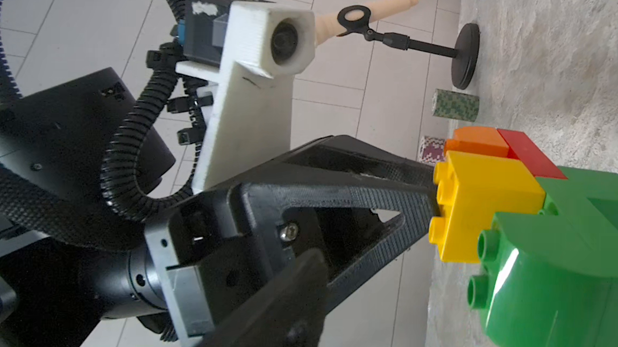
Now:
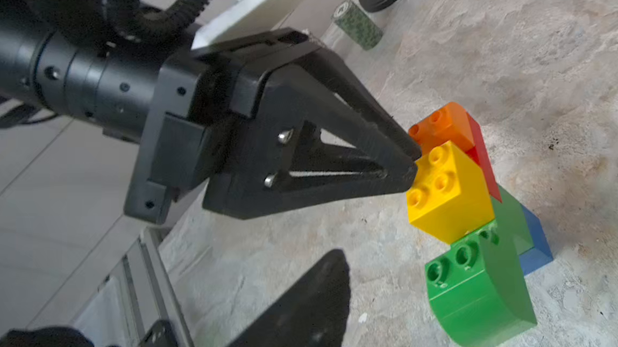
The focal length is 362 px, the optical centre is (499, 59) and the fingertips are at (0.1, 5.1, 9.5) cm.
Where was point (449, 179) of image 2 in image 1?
[452, 183]
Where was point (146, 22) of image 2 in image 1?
[155, 201]
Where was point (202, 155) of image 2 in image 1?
[209, 290]
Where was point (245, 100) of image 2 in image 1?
[228, 221]
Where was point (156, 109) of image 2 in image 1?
[160, 269]
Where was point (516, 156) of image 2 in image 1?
out of view
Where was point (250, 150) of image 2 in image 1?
[265, 262]
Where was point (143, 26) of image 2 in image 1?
[152, 205]
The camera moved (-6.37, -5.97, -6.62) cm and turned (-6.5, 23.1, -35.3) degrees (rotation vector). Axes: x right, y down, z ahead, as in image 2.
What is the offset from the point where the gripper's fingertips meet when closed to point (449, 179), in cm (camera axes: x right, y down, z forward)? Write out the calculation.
In image 1: (452, 183)
Lens distortion: small
Without the rotation = (452, 183) rotated by (6.5, -23.1, 35.3) degrees = (234, 53)
Disparity in x = 234 - 449 = -215 px
Pixels from centre = 234 - 499 = -265 px
Depth = (focal length * move right - pixels from centre * move ahead) / disparity = (362 * (-6.37) - (-265) * (-6.62)) / (-215) = (-2305.94 - 1754.3) / (-215) = -4060.24 / (-215) = 18.9 cm
Right of the camera ~ -2.6 cm
Down from the camera ~ 5.8 cm
Offset = (right, down, depth) - fingertips = (-2.6, 5.8, 18.9) - (0.1, 5.1, 9.5) = (-2.7, 0.7, 9.4) cm
Would the fingertips close on that exact spot? no
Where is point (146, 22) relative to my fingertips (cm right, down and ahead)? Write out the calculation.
In image 1: (155, 201)
Lens distortion: small
Without the rotation = (155, 201) rotated by (6.5, -23.1, 35.3) degrees = (-366, -225)
Disparity in x = -366 - 146 = -512 px
Pixels from centre = -366 - 499 = -865 px
Depth = (focal length * move right - pixels from centre * move ahead) / disparity = (362 * (-6.37) - (-865) * (-6.62)) / (-512) = (-2305.94 - 5726.3) / (-512) = -8032.24 / (-512) = 15.7 cm
Right of the camera = (x - centre x) * depth / focal length = (146 - 499) * 15.7 / 362 = -15.3 cm
Down from the camera = (y - centre y) * depth / focal length = (22 - 59) * 15.7 / 362 = -1.6 cm
Offset = (right, down, depth) - fingertips = (-15.3, -1.6, 15.7) - (0.1, 5.1, 9.5) = (-15.4, -6.7, 6.2) cm
Would the fingertips close on that exact spot? no
